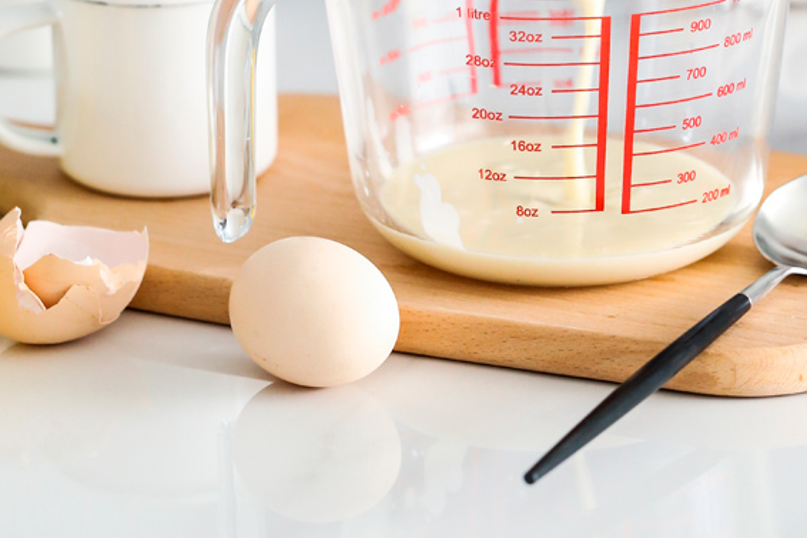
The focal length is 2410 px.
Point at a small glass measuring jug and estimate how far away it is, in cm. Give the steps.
Pixel: (539, 52)
Endpoints: (214, 107), (783, 13)
Apparent span = √((783 − 214)² + (107 − 13)²) = 577 px
Real span ≈ 17.5 cm
Depth = focal length × real span / apparent span = 2410 × 17.5 / 577 = 73.1 cm
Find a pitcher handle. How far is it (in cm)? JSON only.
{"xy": [241, 66], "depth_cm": 71.6}
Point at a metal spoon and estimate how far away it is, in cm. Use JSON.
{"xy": [786, 240], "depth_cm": 74.4}
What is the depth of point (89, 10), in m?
0.768
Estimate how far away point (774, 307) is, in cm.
71.2
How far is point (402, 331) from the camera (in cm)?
70.8
